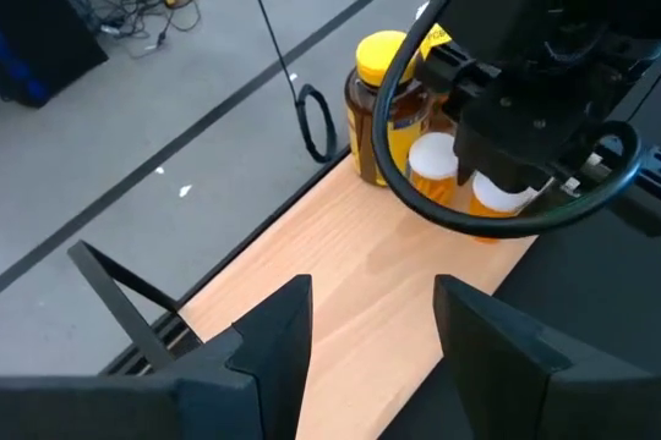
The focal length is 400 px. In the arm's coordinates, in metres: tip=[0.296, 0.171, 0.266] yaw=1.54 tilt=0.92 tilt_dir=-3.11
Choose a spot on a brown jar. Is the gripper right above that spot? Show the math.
Brown jar: at (377, 48)
Spot straight below the gripper: (375, 407)
Gap right in the picture ≈ 0.014 m
Gap up in the picture ≈ 0.230 m
Picture right, in the arm's axes = (cos(yaw), sin(yaw)) = (cos(1.54), sin(1.54)) = (0.031, 1.000)
Picture up, in the arm's axes = (-sin(yaw), cos(yaw)) = (-1.000, 0.031)
Move = gap right · picture right + gap up · picture up = 0.014 · (0.031, 1.000) + 0.230 · (-1.000, 0.031) = (-0.230, 0.021) m
New position = tip + move = (0.296, 0.171) + (-0.230, 0.021) = (0.066, 0.192) m
Length of the move = √((-0.230)² + 0.021²) = 0.231 m
Lined up (within 0.02 m)? 0.231 ≥ 0.02, so no
